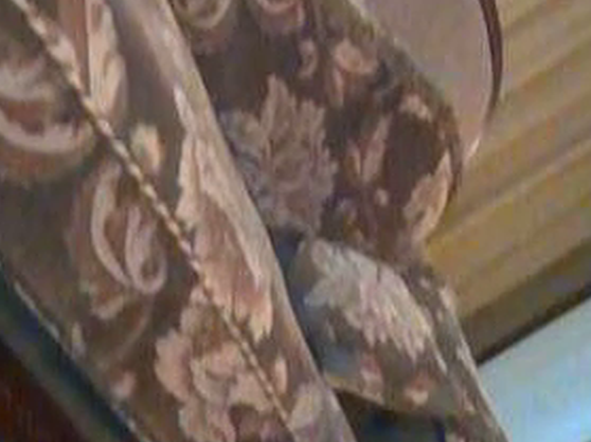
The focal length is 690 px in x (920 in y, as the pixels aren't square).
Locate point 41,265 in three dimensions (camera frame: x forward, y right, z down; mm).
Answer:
(746, -279, 37)

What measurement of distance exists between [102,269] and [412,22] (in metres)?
1.235

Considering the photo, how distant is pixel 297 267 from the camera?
1.497 meters

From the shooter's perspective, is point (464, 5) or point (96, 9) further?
point (464, 5)

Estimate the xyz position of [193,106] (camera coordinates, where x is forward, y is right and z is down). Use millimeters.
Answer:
(1005, -148, -122)

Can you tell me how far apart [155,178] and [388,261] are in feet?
3.501

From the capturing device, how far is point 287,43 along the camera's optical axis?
1442 mm

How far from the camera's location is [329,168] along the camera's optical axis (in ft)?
5.170

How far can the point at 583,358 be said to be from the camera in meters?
2.649

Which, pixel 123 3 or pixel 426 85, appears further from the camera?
pixel 426 85

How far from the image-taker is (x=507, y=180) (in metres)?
3.009

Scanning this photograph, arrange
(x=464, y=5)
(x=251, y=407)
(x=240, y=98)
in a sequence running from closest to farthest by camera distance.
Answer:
(x=251, y=407)
(x=240, y=98)
(x=464, y=5)

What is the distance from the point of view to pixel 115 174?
74.5 centimetres

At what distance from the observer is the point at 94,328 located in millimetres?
795

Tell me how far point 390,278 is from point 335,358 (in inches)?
12.07

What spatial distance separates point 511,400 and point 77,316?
7.578 ft

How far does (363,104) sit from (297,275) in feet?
1.109

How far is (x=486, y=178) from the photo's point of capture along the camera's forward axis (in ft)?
9.775

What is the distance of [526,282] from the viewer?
331.7 cm

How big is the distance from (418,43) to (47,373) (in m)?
1.232

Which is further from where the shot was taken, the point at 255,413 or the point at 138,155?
the point at 255,413

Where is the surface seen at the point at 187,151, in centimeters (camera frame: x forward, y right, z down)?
(84.3, -13.2, -6.3)

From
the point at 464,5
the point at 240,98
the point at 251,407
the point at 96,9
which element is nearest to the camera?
the point at 96,9
